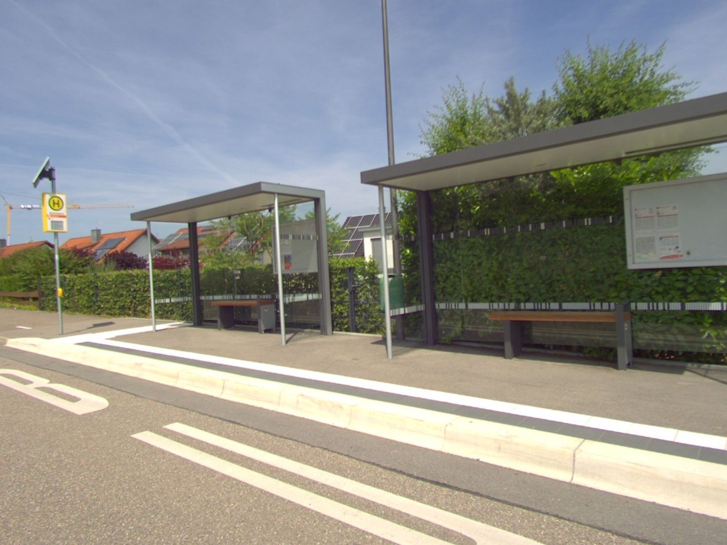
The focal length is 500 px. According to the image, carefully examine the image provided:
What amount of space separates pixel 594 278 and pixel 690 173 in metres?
2.14

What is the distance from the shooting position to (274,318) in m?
9.82

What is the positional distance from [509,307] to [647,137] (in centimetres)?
261

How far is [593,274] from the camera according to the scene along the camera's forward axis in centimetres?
663

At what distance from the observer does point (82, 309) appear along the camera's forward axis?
16.3 metres

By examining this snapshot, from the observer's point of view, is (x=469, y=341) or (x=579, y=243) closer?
(x=579, y=243)

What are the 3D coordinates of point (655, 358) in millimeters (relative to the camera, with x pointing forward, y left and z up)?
(6752, -3676, -1057)

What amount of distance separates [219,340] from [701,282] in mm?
7212

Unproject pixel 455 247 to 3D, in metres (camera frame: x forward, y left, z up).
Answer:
(7.75, -1.38, 0.37)

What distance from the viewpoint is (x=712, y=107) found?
180 inches

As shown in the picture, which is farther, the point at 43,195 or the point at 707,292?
the point at 43,195

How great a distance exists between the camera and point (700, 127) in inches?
224

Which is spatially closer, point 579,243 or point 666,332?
point 666,332

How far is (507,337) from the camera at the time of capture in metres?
7.90

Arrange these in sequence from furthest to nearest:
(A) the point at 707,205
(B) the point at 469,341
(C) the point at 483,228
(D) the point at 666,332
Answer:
(B) the point at 469,341 → (C) the point at 483,228 → (D) the point at 666,332 → (A) the point at 707,205

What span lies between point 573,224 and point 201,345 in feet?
20.0

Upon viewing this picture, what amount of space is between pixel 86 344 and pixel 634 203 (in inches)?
374

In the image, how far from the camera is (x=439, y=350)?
7.48 meters

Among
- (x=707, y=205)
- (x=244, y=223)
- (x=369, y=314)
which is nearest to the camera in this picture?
(x=707, y=205)

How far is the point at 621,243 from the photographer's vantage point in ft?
21.1

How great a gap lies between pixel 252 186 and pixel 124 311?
9098 mm

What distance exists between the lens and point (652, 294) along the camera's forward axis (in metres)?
6.38

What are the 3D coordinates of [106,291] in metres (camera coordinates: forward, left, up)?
(15.27, 8.27, -0.62)
